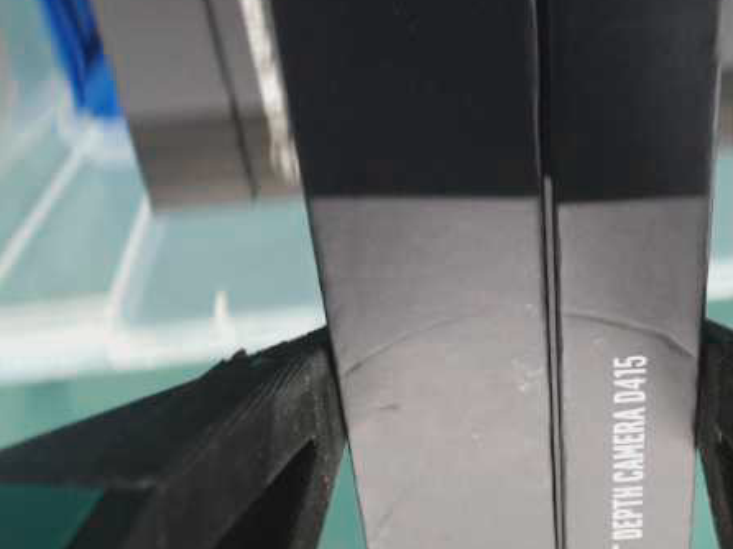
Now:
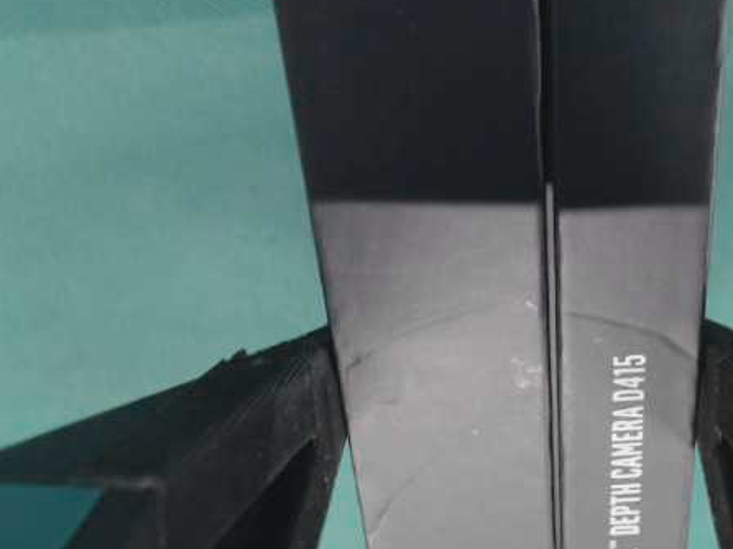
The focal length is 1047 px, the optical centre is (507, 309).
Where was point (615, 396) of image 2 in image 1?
moved
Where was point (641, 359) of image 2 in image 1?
moved
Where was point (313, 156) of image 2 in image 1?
moved
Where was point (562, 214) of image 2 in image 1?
moved
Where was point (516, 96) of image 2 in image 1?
moved
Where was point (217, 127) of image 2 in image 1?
hidden
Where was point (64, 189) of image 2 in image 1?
hidden
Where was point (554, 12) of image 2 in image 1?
moved
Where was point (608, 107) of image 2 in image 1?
moved
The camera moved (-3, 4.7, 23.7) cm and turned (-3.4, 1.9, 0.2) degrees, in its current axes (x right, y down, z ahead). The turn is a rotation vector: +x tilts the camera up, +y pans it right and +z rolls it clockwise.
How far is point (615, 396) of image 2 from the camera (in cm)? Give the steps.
Match in image 1: it moved, so can't triangulate
Depth by eye: about 15.7 cm
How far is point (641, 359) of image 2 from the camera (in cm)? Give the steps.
Match in image 1: it moved, so can't triangulate
Depth by eye: about 15.4 cm
